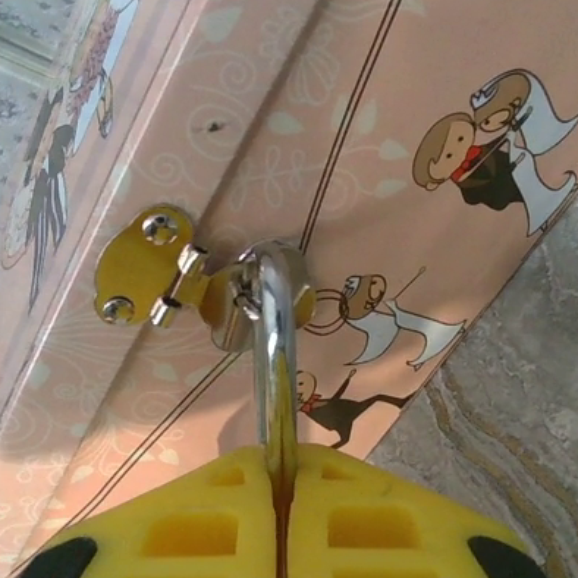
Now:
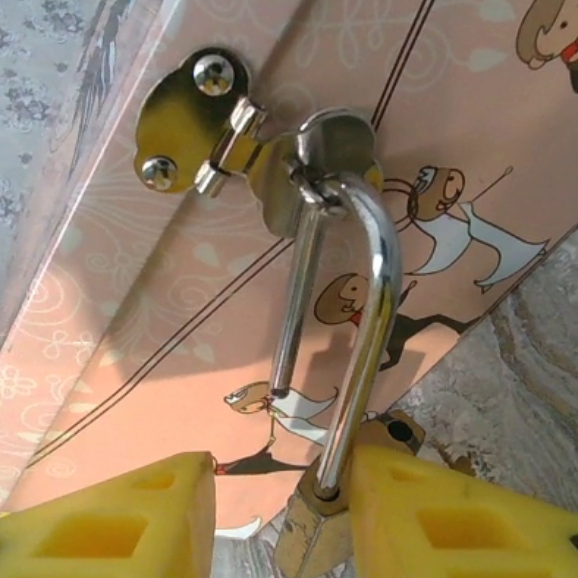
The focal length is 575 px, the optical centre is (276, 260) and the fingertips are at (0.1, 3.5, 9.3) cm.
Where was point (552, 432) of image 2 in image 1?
[488, 494]
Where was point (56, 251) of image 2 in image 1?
[25, 386]
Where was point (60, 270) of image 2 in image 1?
[31, 402]
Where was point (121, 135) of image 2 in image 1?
[81, 283]
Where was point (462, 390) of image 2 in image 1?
[409, 460]
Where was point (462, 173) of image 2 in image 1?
[383, 277]
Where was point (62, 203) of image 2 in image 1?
[25, 337]
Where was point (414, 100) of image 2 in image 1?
[334, 225]
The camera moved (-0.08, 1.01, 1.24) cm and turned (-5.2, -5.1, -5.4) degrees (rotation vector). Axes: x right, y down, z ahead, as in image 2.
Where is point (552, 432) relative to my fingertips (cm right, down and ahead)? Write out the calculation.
In image 1: (488, 494)
Lens distortion: small
Without the rotation = (488, 494) rotated by (5.2, 5.1, 5.4) degrees = (519, 463)
Disparity in x = 519 − 552 = -33 px
Pixels from centre = 519 − 276 = 243 px
Depth = (focal length × move right − pixels from centre × move ahead) / disparity = (575 × (-0.08) − 243 × 1.24) / (-33) = (-46 − 301.32) / (-33) = -347.32 / (-33) = 10.5 cm
Right of the camera = (x − centre x) × depth / focal length = (552 − 276) × 10.5 / 575 = 5.0 cm
Down from the camera = (y − centre y) × depth / focal length = (432 − 260) × 10.5 / 575 = 3.1 cm
Offset = (right, down, depth) − fingertips = (5.0, 3.1, 10.5) − (0.1, 3.5, 9.3) = (4.9, -0.4, 1.2) cm
Would the fingertips close on that exact spot? maybe
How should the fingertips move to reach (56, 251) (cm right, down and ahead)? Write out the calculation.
In image 1: (25, 386)
Lens distortion: small
Without the rotation = (25, 386) rotated by (5.2, 5.1, 5.4) degrees = (79, 308)
Disparity in y = 308 − 251 = 57 px
Pixels from centre = 308 − 260 = 48 px
Depth = (focal length × move down − pixels from centre × move ahead) / disparity = (575 × 1.01 − 48 × 1.24) / 57 = (580.75 − 59.52) / 57 = 521.23 / 57 = 9.1 cm
Right of the camera = (x − centre x) × depth / focal length = (56 − 276) × 9.1 / 575 = -3.5 cm
Down from the camera = (y − centre y) × depth / focal length = (251 − 260) × 9.1 / 575 = -0.1 cm
Offset = (right, down, depth) − fingertips = (-3.5, -0.1, 9.1) − (0.1, 3.5, 9.3) = (-3.6, -3.6, -0.2) cm
Would the fingertips close on that exact spot? no
